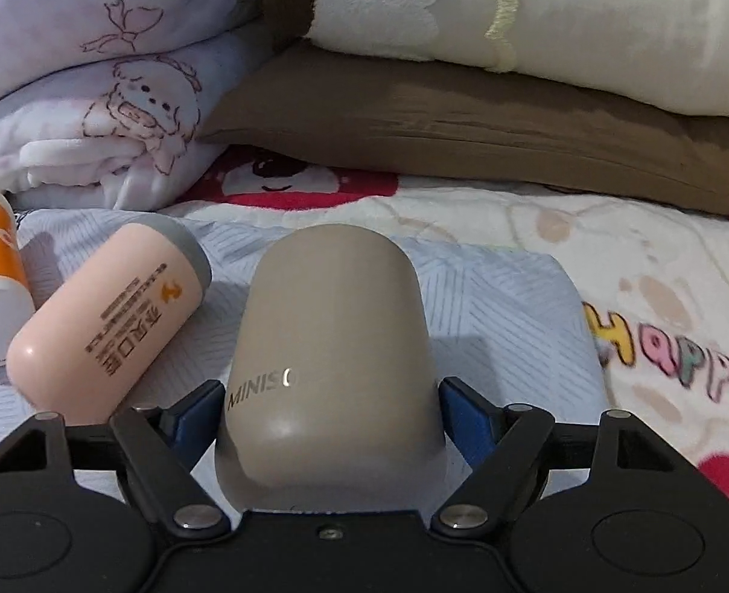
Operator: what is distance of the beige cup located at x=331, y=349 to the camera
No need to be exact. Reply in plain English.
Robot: 116 mm or so.
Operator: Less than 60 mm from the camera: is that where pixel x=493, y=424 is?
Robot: No.
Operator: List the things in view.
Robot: Beige container, pink bottle, orange-and-white object, light blue cloth, pillows, patterned bedding, black gripper
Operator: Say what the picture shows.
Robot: The picture shows a black gripper with its blue pads on either side of a beige container on a light blue cloth, with a pink bottle beside it and pillows behind.
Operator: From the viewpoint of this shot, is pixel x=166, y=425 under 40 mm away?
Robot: No.
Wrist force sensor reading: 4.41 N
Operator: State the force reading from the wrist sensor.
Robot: 4.41 N
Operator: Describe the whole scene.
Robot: A black gripper with blue pads is positioned around a beige, rounded container marked with MINISO lettering, which rests on a light blue patterned cloth. A pink bottle with a grey end lies to its left, next to part of an orange and white object. Behind them are a brown pillow, a pale pillow or cushion and folded white fabric with cartoon drawings, all on cartoon-print bedding.
